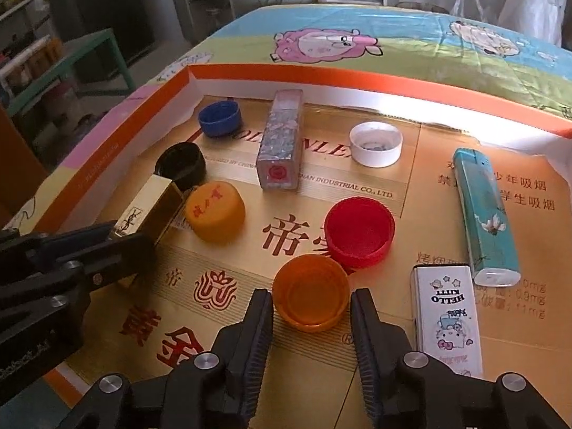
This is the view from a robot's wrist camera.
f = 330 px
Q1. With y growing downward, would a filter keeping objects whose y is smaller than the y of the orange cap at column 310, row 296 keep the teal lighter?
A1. yes

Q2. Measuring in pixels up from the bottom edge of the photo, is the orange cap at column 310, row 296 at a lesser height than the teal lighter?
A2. yes

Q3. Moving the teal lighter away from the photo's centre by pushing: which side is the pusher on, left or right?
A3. left

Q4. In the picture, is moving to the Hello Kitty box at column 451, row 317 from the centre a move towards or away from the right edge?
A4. towards

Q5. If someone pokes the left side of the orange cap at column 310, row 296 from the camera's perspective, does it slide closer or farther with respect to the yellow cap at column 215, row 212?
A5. farther

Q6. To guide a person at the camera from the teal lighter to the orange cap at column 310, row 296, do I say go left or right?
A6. left

